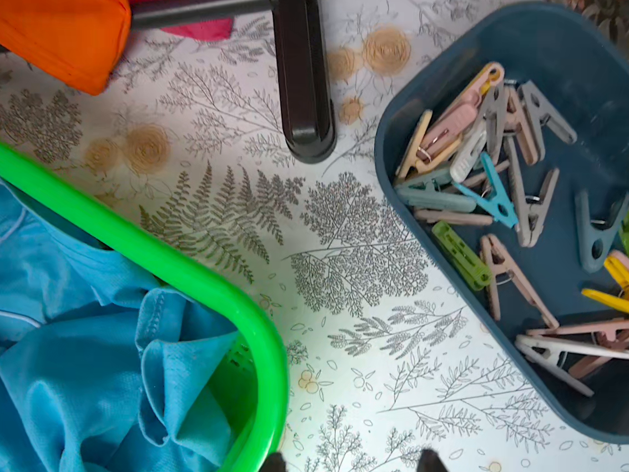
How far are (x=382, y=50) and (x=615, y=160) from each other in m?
0.20

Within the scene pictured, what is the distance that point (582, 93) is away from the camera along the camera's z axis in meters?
0.26

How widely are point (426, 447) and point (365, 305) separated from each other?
0.361 feet

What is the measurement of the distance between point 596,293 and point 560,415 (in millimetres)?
99

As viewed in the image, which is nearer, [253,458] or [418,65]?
[253,458]

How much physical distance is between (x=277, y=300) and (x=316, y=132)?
125 millimetres

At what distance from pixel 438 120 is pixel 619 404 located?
0.22 m

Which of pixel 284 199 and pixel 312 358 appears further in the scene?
pixel 284 199

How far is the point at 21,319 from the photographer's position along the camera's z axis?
313mm

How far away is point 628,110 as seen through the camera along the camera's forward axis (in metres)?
0.23

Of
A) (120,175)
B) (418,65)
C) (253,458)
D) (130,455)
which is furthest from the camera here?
(120,175)

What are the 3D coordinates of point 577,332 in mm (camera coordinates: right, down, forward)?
(188, 64, 247)

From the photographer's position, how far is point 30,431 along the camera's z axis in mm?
246

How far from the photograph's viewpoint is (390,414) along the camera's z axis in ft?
0.90

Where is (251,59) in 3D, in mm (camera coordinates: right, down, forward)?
(-52, -139, 334)

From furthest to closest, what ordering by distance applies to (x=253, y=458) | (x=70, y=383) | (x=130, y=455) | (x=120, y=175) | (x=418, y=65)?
(x=120, y=175), (x=418, y=65), (x=130, y=455), (x=70, y=383), (x=253, y=458)

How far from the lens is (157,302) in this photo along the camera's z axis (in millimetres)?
262

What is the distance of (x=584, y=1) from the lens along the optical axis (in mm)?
280

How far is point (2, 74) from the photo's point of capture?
1.210 feet

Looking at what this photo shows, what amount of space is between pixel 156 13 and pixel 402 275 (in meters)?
0.27

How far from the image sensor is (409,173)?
0.944 ft

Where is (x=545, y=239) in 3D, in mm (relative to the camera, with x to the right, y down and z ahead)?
(177, 3, 270)

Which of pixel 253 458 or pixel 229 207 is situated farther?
pixel 229 207
